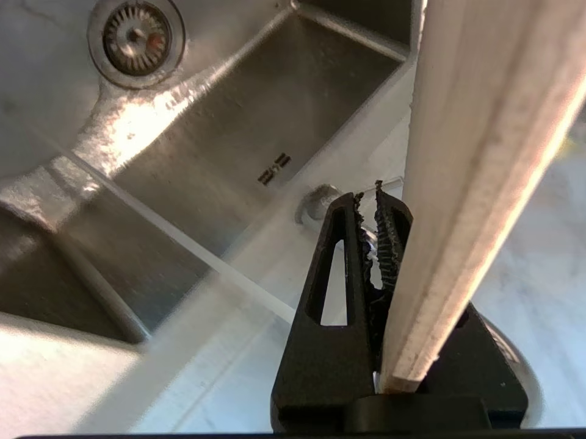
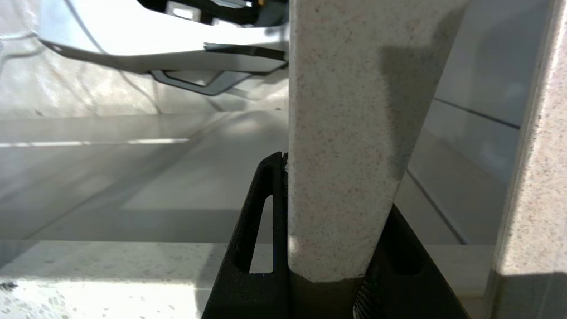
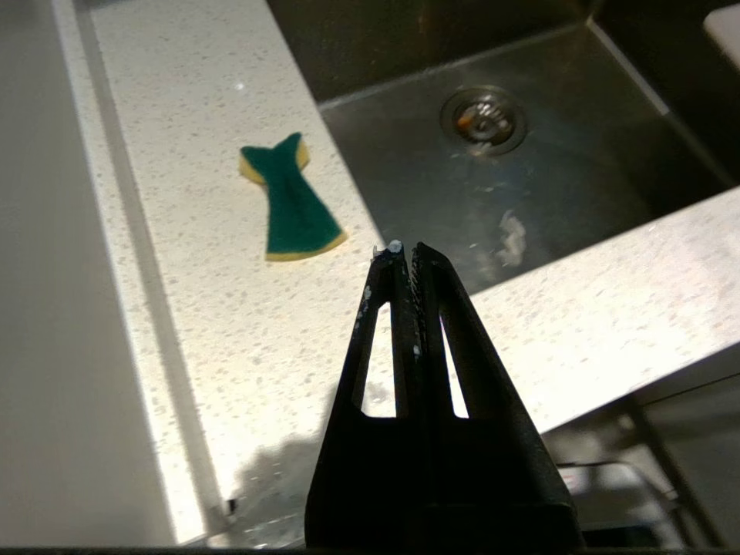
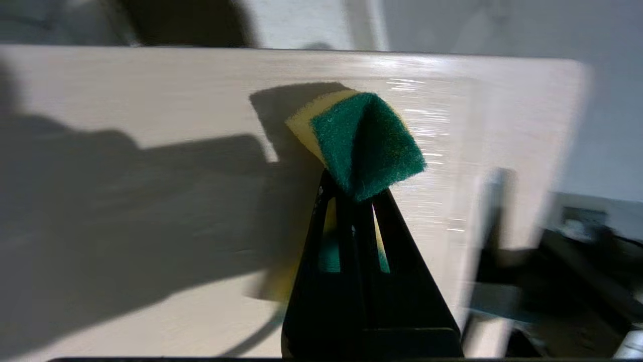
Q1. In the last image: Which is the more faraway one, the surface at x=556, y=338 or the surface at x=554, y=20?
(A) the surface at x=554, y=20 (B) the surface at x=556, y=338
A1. (A)

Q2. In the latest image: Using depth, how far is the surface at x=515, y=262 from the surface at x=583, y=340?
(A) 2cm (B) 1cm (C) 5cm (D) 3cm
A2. (C)

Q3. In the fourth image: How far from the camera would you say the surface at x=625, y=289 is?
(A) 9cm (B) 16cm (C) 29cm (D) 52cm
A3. (B)

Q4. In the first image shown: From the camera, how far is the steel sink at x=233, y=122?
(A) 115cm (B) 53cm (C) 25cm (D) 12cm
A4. (B)

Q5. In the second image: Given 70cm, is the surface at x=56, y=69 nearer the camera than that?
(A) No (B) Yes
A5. (A)

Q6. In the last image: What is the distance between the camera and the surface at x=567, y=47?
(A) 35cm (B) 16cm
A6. (A)

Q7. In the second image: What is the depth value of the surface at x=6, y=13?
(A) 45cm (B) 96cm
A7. (B)

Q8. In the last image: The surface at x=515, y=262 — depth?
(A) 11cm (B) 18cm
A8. (B)

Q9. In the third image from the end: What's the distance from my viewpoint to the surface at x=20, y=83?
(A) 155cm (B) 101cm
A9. (B)

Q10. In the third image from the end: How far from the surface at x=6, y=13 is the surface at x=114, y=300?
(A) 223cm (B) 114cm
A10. (B)

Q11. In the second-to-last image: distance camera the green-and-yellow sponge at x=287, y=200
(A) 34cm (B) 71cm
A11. (A)

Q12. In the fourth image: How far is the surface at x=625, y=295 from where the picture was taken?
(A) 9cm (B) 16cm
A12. (B)

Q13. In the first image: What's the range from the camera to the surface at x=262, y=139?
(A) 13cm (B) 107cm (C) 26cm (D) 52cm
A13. (D)

